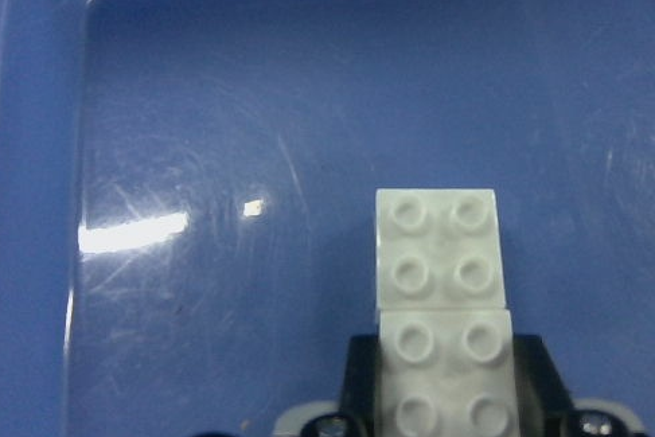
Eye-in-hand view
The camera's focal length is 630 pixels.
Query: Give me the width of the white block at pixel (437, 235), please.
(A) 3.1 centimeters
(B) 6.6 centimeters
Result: A
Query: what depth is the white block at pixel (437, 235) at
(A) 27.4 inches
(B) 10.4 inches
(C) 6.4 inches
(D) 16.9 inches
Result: C
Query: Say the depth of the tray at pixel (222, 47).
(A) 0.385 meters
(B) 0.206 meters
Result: B
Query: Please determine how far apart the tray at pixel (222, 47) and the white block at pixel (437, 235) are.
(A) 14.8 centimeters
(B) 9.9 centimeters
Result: B
